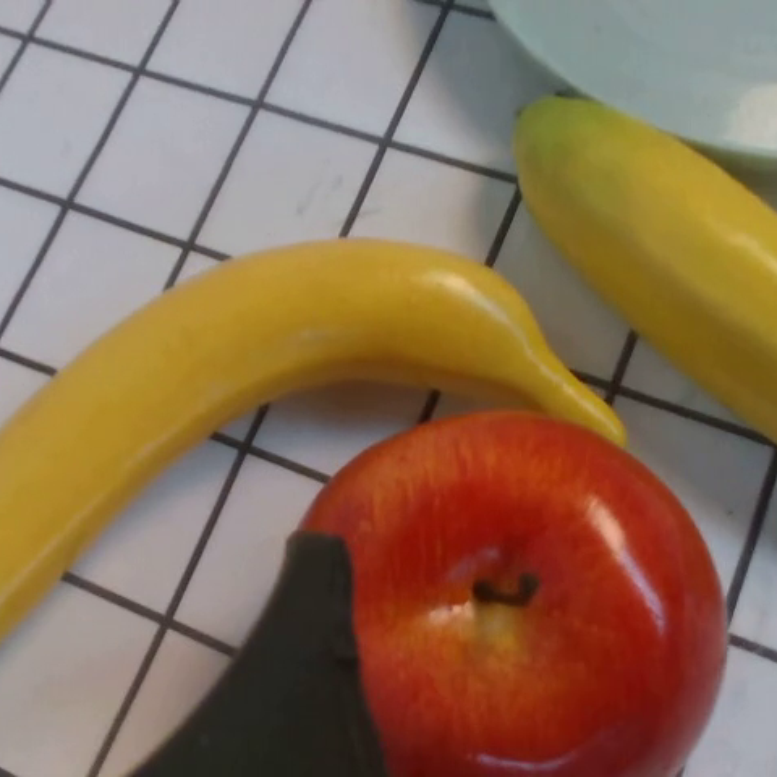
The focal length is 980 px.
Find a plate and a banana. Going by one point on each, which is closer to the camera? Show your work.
Plate: at (700, 68), depth: about 26.3 cm
Banana: at (682, 250), depth: about 21.8 cm
Compare the depths: 21.8 < 26.3
Closer: banana
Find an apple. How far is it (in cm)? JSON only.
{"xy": [541, 614], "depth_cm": 16.0}
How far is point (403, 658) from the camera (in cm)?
16.2
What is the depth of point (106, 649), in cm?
24.3
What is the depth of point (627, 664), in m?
0.156
